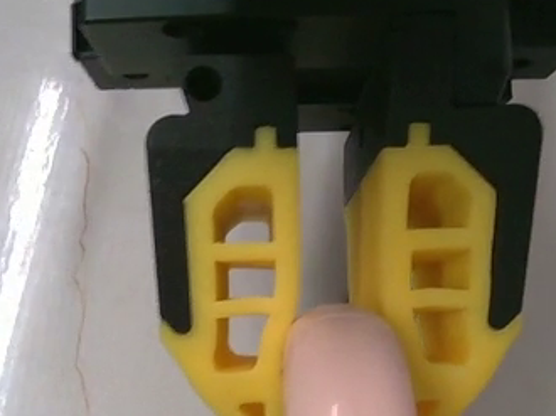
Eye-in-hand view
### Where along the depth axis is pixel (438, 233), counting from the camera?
12.0 cm

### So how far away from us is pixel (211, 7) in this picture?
11.4 cm

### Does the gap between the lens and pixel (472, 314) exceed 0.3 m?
no

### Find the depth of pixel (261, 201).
12.2 cm

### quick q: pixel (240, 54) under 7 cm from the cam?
no

